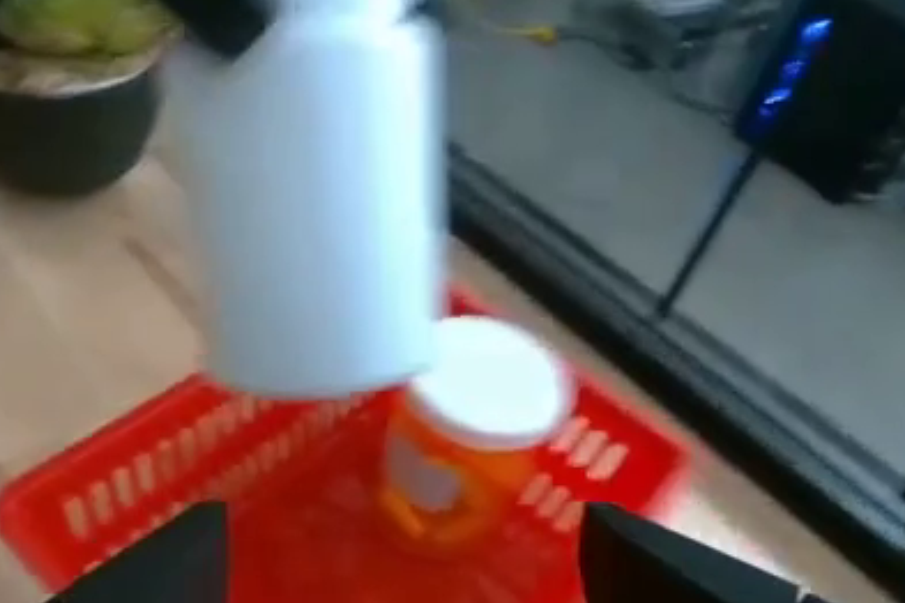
**Question:** What is the lateral distance, with direction, from the gripper tips to the basket at (332, 588)?
**Answer:** 1.5 centimetres left

**Question:** how far forward must the claw go to be level with the basket at (332, 588)
**Answer:** 9.3 centimetres

**Question:** Along the gripper's own up/down axis, how far is the basket at (332, 588) from the gripper's pointing line?
**Answer:** 7.6 centimetres down

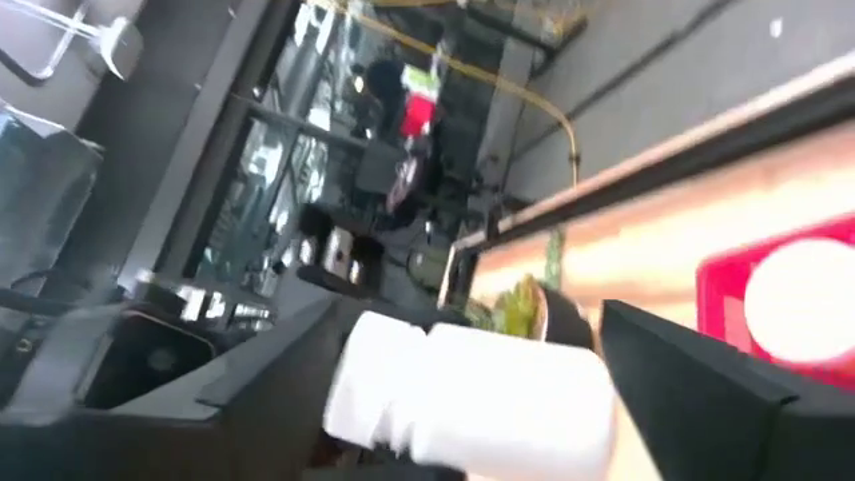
**Question:** What is the lateral distance, with direction, from the gripper tips to the round white cap at (791, 297)?
**Answer:** 12.4 centimetres right

**Question:** how far forward must the claw go to be level with the round white cap at (791, 297)
**Answer:** 4.9 centimetres

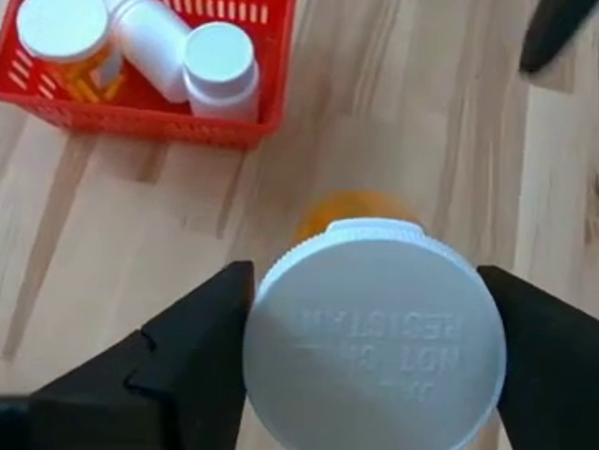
**Question:** What is the lateral distance, with direction, from the gripper tips to the basket at (136, 113)?
**Answer:** 11.2 centimetres left

**Question:** how far forward must the claw go to be level with the basket at (136, 113)
**Answer:** 19.1 centimetres

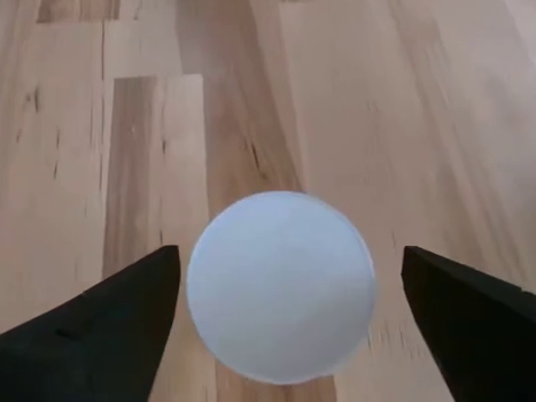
**Question:** What is the lateral distance, with direction, from the gripper tips to the pill bottle at (281, 287)?
**Answer:** 0.6 centimetres left

